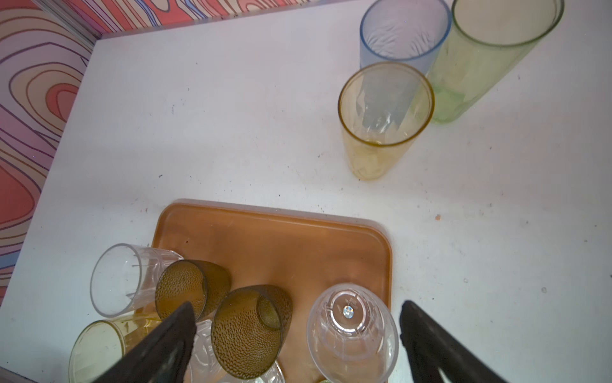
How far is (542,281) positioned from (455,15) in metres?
0.292

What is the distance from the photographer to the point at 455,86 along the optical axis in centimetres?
24.1

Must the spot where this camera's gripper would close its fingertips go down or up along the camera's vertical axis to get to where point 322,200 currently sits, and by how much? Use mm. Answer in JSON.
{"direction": "up", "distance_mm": 35}

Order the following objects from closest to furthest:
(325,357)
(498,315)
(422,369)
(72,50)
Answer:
(422,369)
(325,357)
(498,315)
(72,50)

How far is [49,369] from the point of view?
374 millimetres

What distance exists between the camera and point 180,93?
0.456 meters

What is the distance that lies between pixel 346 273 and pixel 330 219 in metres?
0.073

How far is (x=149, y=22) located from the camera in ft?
1.807

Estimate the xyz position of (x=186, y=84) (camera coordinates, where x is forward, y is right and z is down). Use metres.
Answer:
(0.457, -0.229, -0.212)

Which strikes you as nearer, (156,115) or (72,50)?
(156,115)

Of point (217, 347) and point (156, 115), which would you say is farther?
point (156, 115)

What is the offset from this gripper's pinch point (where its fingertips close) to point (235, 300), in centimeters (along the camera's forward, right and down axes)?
(14.1, -6.3, 6.2)

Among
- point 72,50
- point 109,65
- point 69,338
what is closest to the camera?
point 69,338

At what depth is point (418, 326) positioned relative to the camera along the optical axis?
0.080m

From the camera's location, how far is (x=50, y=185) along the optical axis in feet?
1.585

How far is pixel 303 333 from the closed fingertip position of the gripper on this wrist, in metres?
0.236

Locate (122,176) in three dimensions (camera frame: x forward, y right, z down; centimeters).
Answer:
(43.8, -34.9, -2.6)

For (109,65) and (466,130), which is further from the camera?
(109,65)

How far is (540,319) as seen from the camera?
0.790 feet

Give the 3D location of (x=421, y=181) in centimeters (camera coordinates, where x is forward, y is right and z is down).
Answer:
(30.4, 18.1, -1.3)

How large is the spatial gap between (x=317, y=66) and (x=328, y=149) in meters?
0.155

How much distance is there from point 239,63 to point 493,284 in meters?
0.527

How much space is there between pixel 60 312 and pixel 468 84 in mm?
718

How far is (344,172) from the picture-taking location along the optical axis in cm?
33.3

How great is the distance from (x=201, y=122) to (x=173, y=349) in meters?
0.413

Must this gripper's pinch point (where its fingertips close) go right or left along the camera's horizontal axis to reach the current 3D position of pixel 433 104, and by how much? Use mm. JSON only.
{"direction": "right", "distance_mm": 122}

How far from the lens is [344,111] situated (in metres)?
0.213
